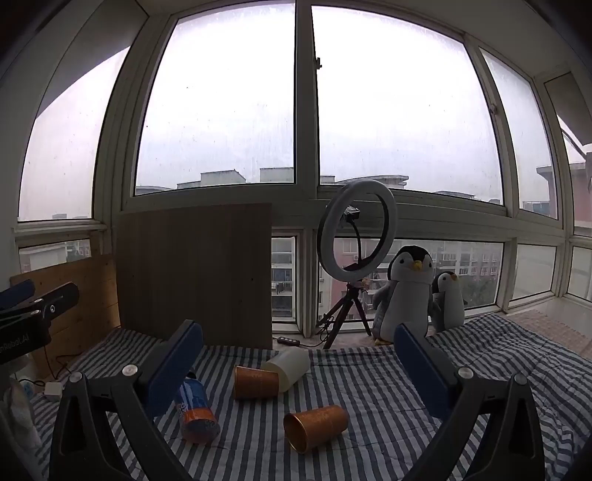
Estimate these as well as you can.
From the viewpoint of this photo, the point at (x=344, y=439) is 27.9 cm away.
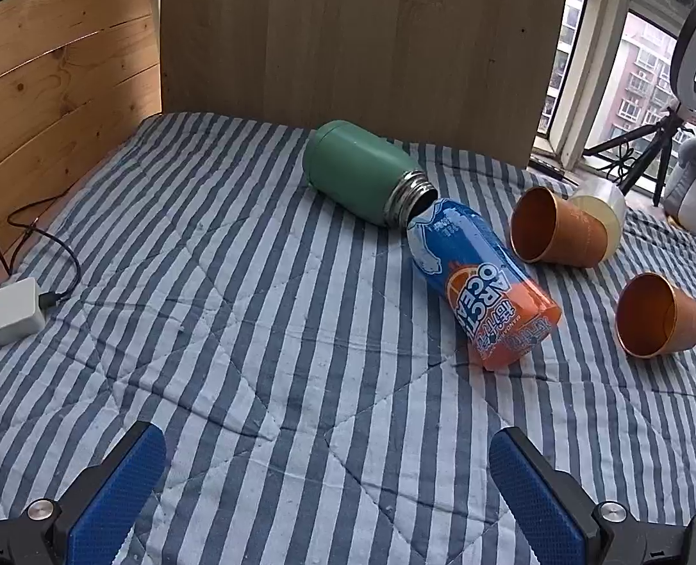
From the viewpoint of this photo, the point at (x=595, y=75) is 46.1 cm away.
